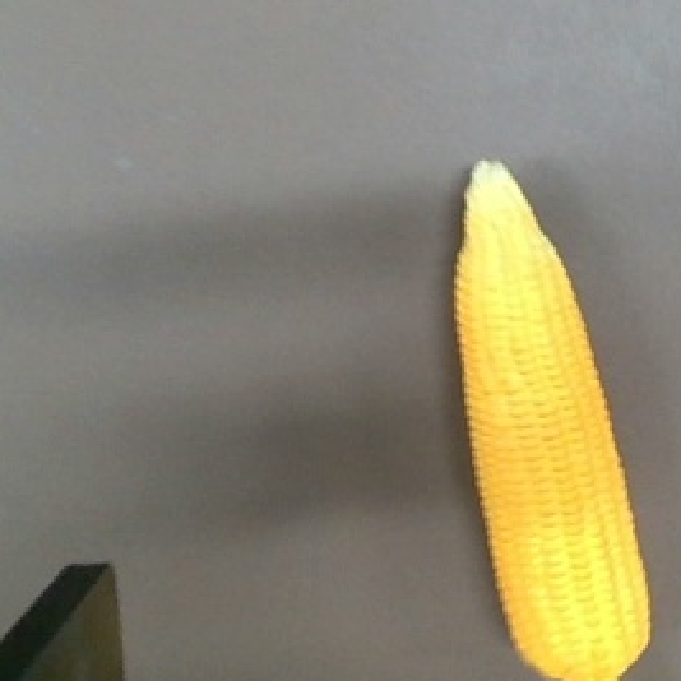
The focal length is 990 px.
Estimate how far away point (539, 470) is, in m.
0.31
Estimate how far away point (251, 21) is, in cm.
34.0
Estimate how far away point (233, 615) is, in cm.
36.1
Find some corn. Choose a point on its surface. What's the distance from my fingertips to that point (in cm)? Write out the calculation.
Where the fingertips would meet: pixel (413, 575), depth ≈ 16.4 cm
Corn: pixel (570, 580), depth ≈ 31.0 cm
Ahead = object depth - fingertip depth = 31.0 - 16.4 = 14.6 cm
Right of the fingertips ≈ 4.0 cm
Down from the fingertips ≈ 5.5 cm
Straight-line distance = √(ahead² + right² + down²) = √(14.6² + 4.0² + 5.5²) = 16.1 cm
